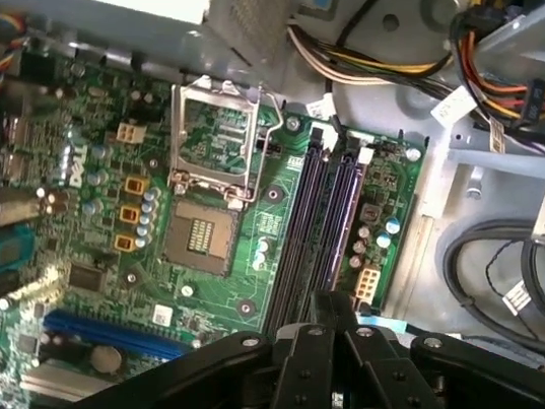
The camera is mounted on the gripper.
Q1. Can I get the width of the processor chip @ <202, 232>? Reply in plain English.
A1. Maybe 1.6 inches.

